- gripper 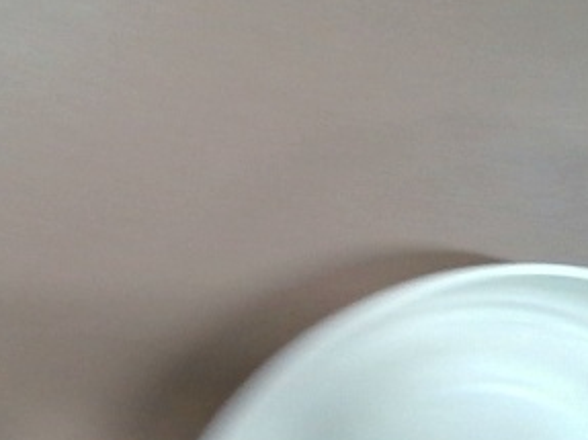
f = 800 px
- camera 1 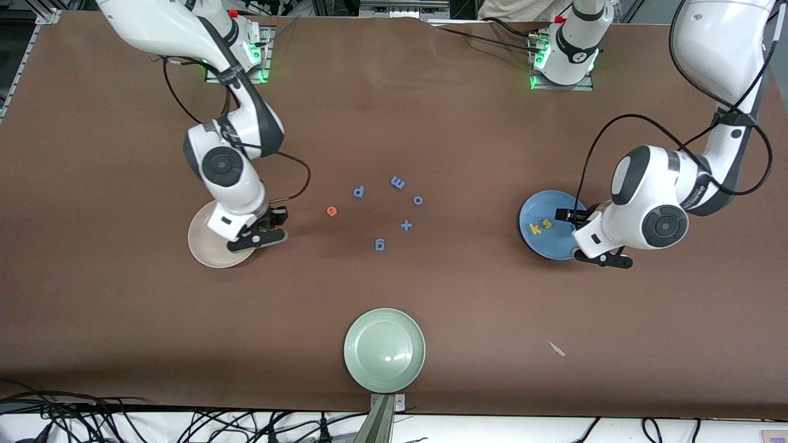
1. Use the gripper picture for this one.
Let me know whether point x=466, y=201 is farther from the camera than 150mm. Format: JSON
{"answer": true}
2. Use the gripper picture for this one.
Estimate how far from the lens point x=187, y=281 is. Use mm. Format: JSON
{"answer_mm": 222}
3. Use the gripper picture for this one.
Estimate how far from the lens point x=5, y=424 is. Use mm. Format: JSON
{"answer_mm": 212}
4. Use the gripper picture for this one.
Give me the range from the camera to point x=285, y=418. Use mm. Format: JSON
{"answer_mm": 220}
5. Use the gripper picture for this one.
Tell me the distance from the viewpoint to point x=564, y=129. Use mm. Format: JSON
{"answer_mm": 248}
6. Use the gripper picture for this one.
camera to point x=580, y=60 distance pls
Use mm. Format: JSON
{"answer_mm": 248}
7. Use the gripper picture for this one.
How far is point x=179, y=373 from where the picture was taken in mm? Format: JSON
{"answer_mm": 224}
